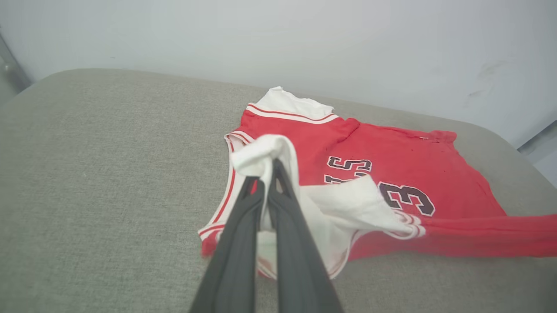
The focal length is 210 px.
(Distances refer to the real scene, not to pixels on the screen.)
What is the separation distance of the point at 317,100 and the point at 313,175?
9.23 inches

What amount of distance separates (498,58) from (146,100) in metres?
0.96

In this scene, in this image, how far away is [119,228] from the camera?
0.675 feet

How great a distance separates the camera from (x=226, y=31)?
1.743 feet

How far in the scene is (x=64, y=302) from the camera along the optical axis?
0.527 ft

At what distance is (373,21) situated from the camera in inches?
20.93

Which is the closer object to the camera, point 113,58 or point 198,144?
point 198,144

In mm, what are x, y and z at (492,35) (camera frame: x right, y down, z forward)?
(610, -325, 565)

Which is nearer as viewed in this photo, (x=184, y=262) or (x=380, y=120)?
(x=184, y=262)

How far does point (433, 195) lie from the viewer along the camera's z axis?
1.032 ft

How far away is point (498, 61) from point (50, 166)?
3.515 ft

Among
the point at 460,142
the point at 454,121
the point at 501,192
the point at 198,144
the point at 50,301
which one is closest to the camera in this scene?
the point at 50,301

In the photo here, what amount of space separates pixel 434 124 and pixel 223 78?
56.3 cm

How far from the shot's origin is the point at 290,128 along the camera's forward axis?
345 mm

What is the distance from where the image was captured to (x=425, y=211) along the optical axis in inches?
11.39

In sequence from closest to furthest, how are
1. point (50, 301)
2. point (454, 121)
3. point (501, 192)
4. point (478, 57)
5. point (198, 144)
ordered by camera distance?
point (50, 301) < point (198, 144) < point (501, 192) < point (454, 121) < point (478, 57)

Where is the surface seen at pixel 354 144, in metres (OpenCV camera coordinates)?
(0.131, -0.010, 0.360)

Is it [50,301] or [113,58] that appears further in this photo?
[113,58]

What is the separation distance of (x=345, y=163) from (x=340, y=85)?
0.41 m

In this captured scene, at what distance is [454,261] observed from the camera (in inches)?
9.95

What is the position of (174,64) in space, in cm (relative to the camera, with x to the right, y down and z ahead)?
(-28.4, -23.7, 58.2)

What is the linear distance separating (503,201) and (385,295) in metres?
0.32

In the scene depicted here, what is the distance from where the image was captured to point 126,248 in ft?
0.64
